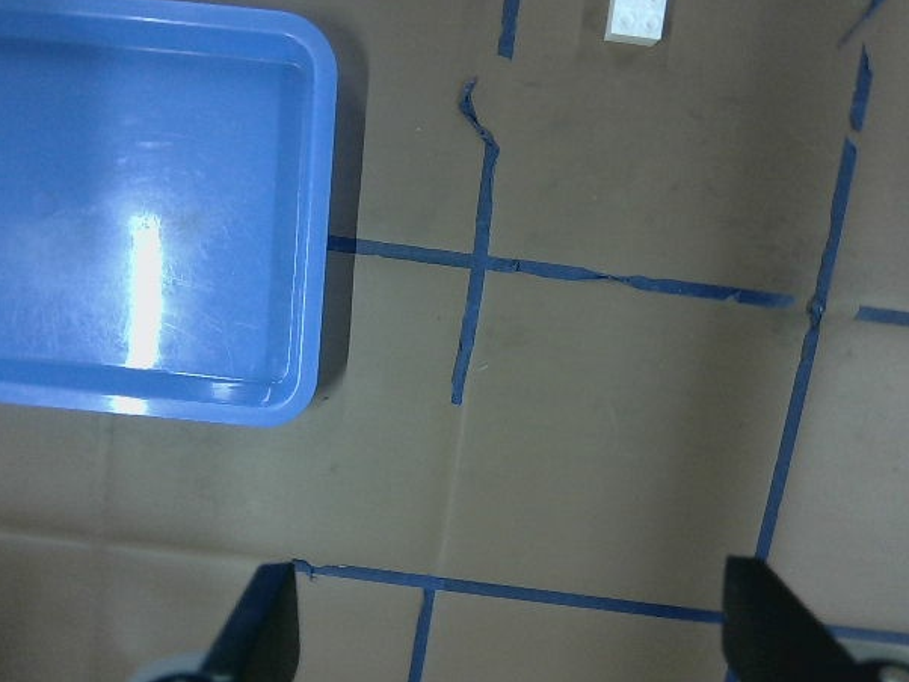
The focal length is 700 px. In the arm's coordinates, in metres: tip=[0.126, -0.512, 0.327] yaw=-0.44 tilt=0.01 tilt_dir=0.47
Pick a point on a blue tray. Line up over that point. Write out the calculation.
Blue tray: pixel (151, 138)
Where the gripper would land: (469, 357)
Gap right in the picture: about -0.207 m
Gap up in the picture: about 0.154 m
Picture right, in the arm's axes = (cos(yaw), sin(yaw)) = (cos(-0.44), sin(-0.44)) = (0.905, -0.426)
Picture up, in the arm's axes = (-sin(yaw), cos(yaw)) = (0.426, 0.905)
Move = gap right * picture right + gap up * picture up = -0.207 * (0.905, -0.426) + 0.154 * (0.426, 0.905) = (-0.122, 0.228) m
Goal = tip + move = (0.126, -0.512) + (-0.122, 0.228) = (0.004, -0.284) m
Distance to move = sqrt((-0.122)^2 + 0.228^2) = 0.259 m
Lined up before the move (within 0.02 m)? 0.259 >= 0.02, so no
